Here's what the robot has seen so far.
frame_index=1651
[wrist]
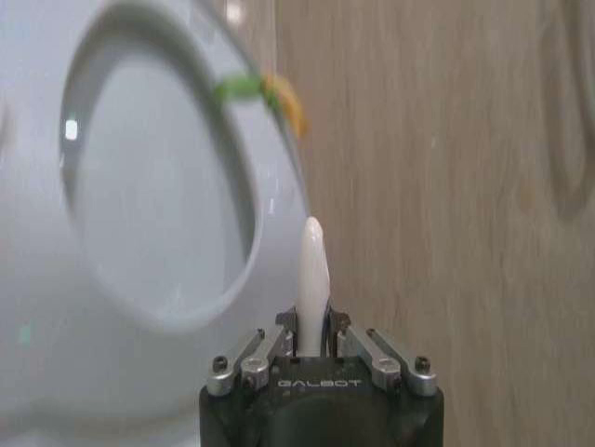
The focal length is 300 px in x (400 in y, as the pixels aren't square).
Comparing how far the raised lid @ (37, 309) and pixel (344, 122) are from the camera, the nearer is the raised lid @ (37, 309).
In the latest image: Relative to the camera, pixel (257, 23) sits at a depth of 88 centimeters.
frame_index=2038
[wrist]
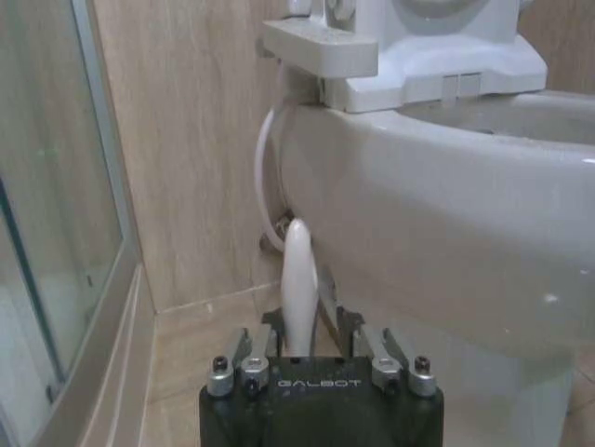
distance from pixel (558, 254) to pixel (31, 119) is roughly 68 centimeters
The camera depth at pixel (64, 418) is 37 centimeters.
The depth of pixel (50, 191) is 50 centimeters.
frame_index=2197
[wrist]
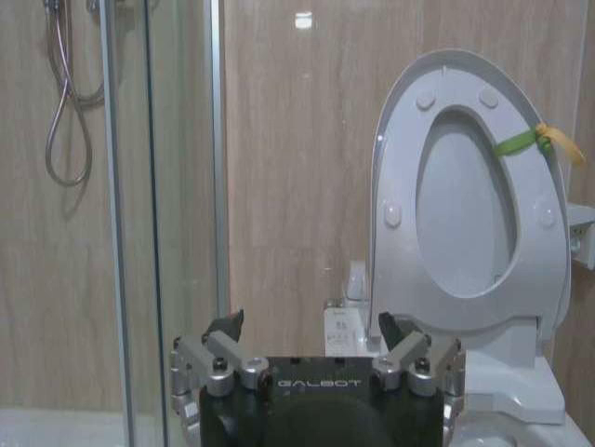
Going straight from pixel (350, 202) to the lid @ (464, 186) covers 33 centimeters.
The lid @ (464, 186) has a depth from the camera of 66 centimeters.
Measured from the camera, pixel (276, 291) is 92 centimeters away.
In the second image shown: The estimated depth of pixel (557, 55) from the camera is 75 centimeters.
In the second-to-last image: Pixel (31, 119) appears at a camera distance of 46 centimeters.
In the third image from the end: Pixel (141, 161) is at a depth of 35 centimeters.
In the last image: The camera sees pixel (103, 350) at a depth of 97 centimeters.
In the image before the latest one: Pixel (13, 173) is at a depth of 41 centimeters.
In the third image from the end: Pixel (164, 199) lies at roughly 35 centimeters from the camera.
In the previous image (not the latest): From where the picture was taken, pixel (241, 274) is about 75 centimeters away.
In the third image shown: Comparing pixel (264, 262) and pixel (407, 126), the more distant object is pixel (264, 262).
